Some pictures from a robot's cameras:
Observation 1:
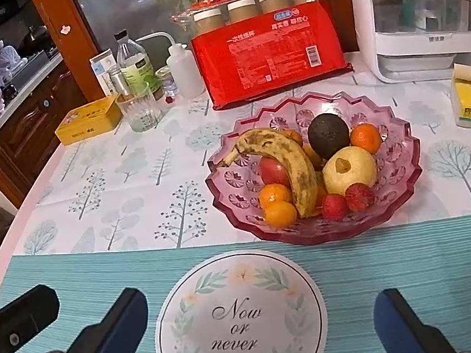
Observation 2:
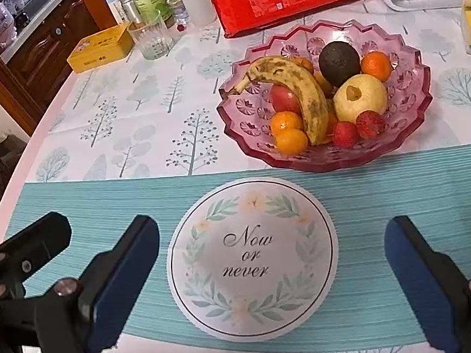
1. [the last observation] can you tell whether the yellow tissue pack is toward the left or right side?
Left
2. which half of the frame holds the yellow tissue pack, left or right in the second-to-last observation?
Left
